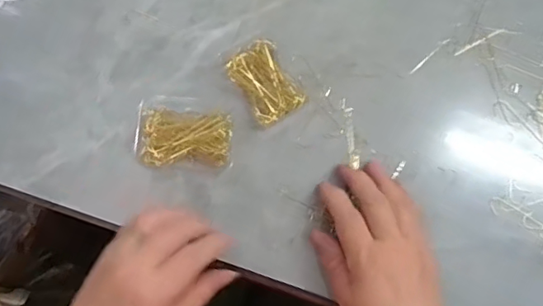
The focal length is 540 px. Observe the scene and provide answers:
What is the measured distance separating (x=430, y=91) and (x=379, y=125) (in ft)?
0.190

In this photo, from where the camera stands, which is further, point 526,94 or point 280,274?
point 526,94

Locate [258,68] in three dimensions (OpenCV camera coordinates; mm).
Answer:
(-11, -71, 458)

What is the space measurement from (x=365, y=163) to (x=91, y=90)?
0.240 meters

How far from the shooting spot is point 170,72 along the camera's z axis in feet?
1.524

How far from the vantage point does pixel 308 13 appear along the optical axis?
49.4 centimetres

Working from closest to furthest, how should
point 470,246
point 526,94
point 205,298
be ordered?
point 205,298 → point 470,246 → point 526,94

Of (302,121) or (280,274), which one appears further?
(302,121)

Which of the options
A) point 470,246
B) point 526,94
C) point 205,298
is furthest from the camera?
point 526,94

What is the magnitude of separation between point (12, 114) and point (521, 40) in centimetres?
45.4

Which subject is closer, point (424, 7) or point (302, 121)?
point (302, 121)

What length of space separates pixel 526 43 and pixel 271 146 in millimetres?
256

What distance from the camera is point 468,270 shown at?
431 mm

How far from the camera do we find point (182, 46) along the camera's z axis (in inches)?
18.60

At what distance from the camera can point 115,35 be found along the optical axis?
0.472m

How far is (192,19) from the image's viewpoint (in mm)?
483

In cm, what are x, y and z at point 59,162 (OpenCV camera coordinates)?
(-17.3, 0.8, 43.2)

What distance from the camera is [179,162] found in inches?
17.06

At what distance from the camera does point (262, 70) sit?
1.500 ft

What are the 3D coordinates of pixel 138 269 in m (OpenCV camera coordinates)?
(-0.089, 0.077, 0.353)

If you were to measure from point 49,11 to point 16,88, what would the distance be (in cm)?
7.6

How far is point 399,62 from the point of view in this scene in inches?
18.98

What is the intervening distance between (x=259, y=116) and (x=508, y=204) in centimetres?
21.9
